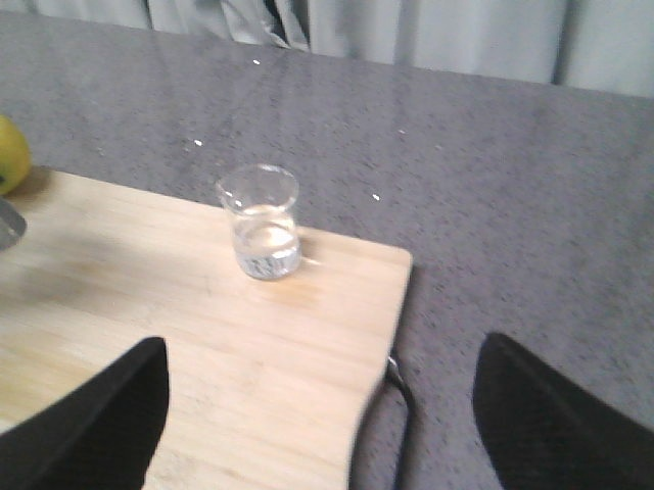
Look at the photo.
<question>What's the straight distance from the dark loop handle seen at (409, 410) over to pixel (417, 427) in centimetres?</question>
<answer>1.0</answer>
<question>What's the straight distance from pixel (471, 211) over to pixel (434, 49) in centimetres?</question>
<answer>28.8</answer>
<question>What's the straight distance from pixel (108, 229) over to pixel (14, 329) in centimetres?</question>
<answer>9.3</answer>
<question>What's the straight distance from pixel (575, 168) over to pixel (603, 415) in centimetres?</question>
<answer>42.5</answer>
